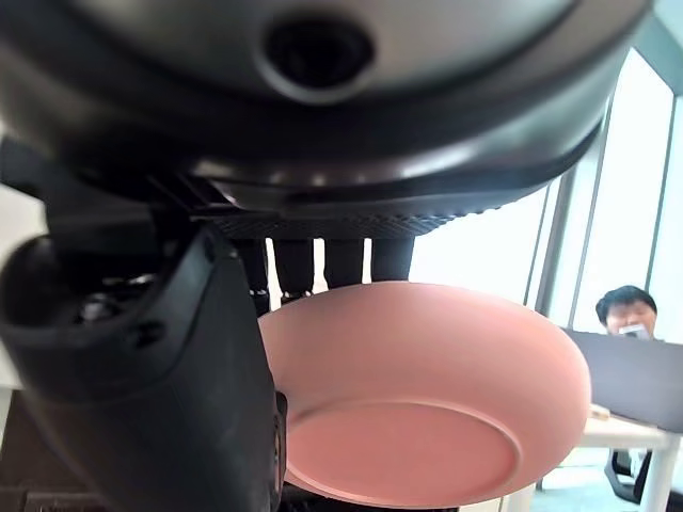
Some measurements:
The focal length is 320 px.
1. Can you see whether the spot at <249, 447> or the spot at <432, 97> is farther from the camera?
the spot at <249, 447>
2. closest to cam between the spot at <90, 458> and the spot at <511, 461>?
the spot at <90, 458>
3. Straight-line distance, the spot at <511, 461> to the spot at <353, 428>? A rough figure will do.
68 mm
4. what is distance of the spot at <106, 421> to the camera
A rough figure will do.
47 mm
